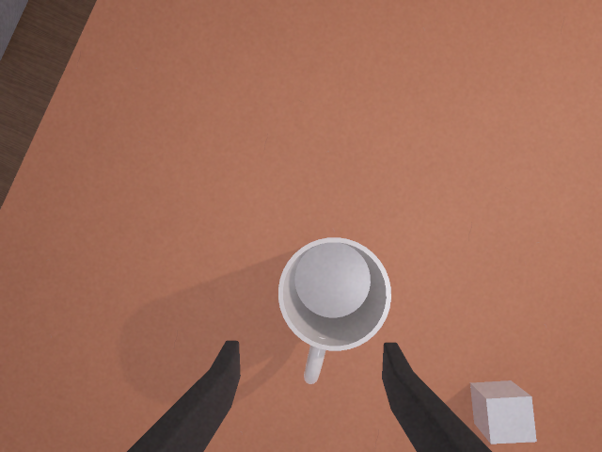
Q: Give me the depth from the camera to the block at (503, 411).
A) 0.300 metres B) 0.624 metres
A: A)
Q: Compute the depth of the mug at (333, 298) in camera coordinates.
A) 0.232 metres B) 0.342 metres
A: B)
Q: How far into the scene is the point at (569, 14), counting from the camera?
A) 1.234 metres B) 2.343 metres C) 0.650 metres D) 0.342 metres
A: D)
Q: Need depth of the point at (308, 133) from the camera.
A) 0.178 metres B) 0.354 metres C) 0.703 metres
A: B)
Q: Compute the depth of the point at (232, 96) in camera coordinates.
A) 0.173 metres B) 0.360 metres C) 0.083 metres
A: B)
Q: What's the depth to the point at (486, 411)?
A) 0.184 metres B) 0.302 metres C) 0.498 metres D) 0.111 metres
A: B)
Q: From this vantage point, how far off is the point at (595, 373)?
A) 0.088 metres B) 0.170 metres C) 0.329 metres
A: C)
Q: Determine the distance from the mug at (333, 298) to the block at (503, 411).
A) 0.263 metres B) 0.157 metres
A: B)
